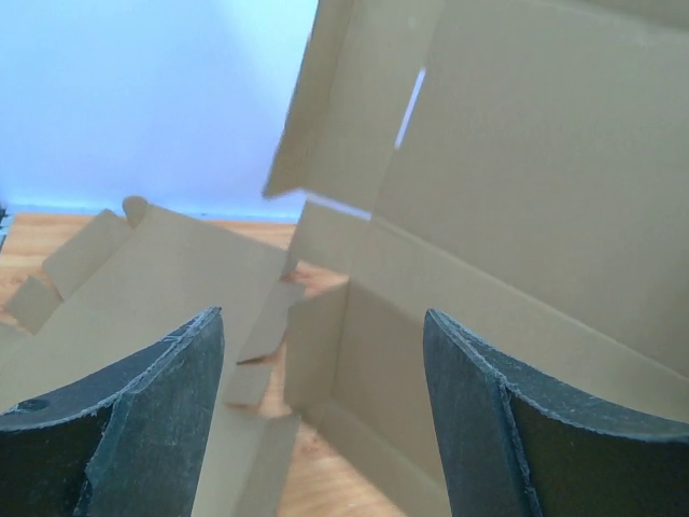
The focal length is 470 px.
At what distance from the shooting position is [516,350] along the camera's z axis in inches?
13.62

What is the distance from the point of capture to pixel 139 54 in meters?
0.637

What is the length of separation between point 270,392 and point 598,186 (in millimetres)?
460

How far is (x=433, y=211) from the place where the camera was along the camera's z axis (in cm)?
37.2

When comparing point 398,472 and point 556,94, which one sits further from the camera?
point 398,472

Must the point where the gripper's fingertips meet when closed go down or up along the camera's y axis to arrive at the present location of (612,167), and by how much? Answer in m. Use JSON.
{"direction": "up", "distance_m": 0.075}

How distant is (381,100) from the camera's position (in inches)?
14.73

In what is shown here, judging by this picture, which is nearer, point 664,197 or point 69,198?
point 664,197

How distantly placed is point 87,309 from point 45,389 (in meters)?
0.125

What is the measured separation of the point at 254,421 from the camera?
57.3 centimetres

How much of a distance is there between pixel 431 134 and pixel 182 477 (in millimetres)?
307

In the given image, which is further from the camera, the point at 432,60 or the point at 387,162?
the point at 387,162

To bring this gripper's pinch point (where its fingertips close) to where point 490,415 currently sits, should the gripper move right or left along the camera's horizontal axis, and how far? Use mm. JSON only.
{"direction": "right", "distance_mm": 35}

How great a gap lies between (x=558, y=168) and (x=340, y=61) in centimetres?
19.0

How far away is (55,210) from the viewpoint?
2.465ft

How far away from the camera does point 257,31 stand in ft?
2.155

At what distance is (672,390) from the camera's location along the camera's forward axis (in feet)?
0.993

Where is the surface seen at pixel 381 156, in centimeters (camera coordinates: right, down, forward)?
(3.0, -8.4, 38.7)

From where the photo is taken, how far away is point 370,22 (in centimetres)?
36.3

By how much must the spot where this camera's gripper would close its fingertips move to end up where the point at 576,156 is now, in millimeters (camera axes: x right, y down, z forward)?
(153, -83, 150)

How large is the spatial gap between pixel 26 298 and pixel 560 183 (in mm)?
615

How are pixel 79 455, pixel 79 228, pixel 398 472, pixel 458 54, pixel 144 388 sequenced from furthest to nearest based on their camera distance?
pixel 79 228
pixel 398 472
pixel 458 54
pixel 144 388
pixel 79 455

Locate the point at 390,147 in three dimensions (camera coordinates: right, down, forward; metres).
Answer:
(0.037, -0.090, 0.381)

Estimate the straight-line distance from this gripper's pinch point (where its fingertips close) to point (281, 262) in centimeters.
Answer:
64.4

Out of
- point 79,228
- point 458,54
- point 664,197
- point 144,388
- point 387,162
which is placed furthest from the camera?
point 79,228

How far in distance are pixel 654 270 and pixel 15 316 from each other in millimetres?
662

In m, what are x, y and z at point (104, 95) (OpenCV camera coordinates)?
(-0.350, -0.238, 0.664)
